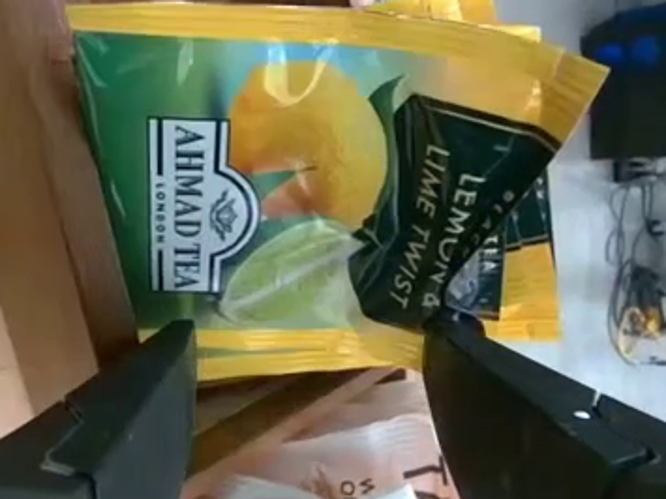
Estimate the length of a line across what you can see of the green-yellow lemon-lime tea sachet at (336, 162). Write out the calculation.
Actual size: about 6.3 cm
Edges: (336, 10), (336, 368)
Size in the image = 368 - 10 = 358 px
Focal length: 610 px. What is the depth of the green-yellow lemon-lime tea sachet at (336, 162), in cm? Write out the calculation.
Depth = focal length * actual size / size in the image = 610 * 6.3 / 358 = 10.7 cm
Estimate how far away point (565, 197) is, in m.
2.018
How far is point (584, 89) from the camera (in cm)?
9.8
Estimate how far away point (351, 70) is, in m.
0.102
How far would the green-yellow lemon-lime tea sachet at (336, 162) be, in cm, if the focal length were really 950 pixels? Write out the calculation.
Depth = focal length * actual size / size in the image = 950 * 6.3 / 358 = 16.7 cm
